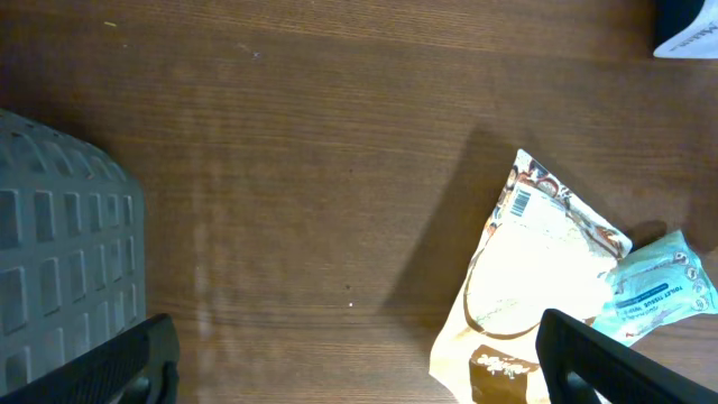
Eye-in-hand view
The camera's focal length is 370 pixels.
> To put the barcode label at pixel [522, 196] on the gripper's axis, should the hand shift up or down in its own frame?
down
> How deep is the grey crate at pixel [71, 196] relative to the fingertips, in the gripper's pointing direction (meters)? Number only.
0.122
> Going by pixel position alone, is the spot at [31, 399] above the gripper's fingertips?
no
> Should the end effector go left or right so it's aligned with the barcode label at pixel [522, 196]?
right
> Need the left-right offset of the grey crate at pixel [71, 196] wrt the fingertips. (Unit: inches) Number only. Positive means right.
-6.7
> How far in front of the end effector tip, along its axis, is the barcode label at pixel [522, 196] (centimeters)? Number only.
22.3
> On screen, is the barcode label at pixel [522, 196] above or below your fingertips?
above
